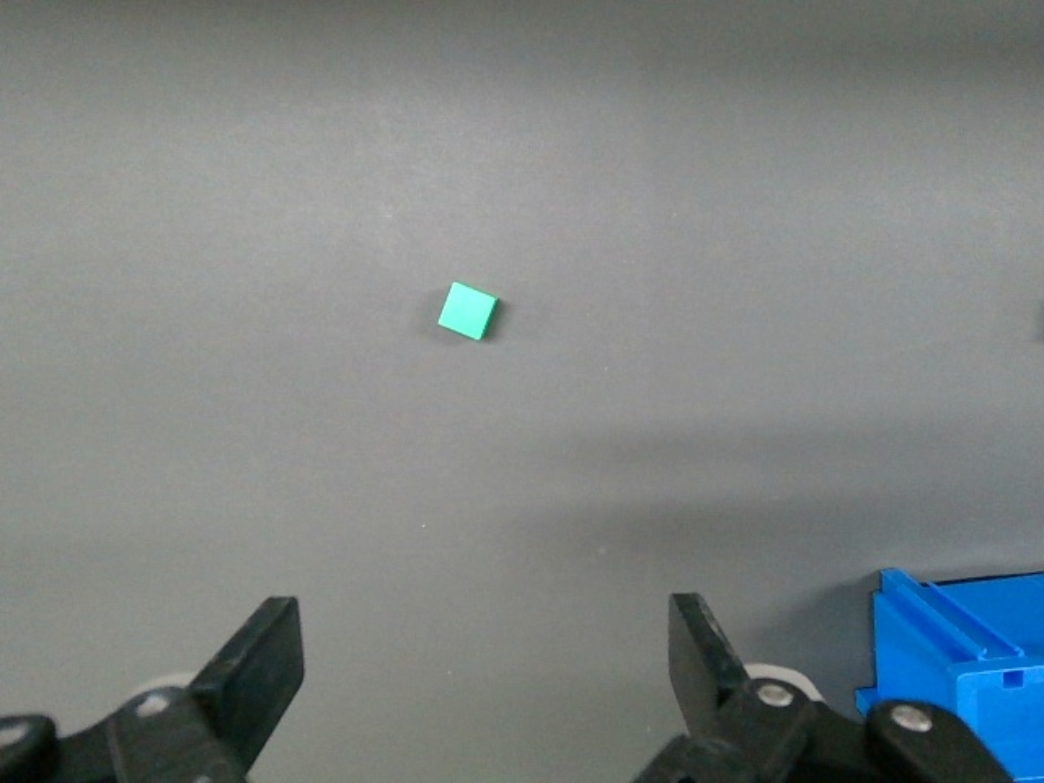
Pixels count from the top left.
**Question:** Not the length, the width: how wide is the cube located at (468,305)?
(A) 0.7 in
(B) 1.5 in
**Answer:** B

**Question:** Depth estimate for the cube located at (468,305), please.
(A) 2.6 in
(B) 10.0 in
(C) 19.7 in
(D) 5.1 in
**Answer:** C

